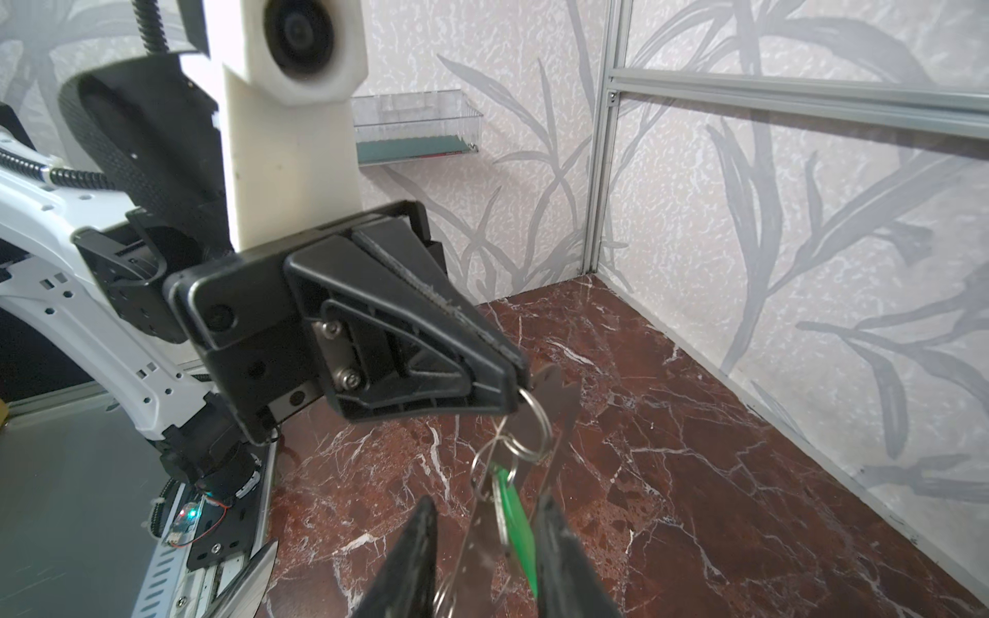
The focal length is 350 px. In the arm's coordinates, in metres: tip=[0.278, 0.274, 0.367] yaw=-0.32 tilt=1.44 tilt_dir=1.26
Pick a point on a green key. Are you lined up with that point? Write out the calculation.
Green key: pixel (527, 550)
Going straight down, the gripper lands at: (477, 510)
Offset right in the picture ≈ 0.012 m
Offset up in the picture ≈ -0.012 m
Picture right, in the arm's axes = (cos(yaw), sin(yaw)) = (cos(-0.32), sin(-0.32)) = (0.949, -0.315)
Picture up, in the arm's axes = (-sin(yaw), cos(yaw)) = (0.315, 0.949)
Move = offset right * picture right + offset up * picture up = 0.012 * (0.949, -0.315) + (-0.012) * (0.315, 0.949) = (0.008, -0.015) m
Goal = tip + move = (0.278, 0.274) + (0.008, -0.015) = (0.286, 0.259) m
Distance to move = sqrt(0.008^2 + (-0.015)^2) = 0.017 m
Lined up (within 0.02 m)? 0.017 < 0.02, so yes
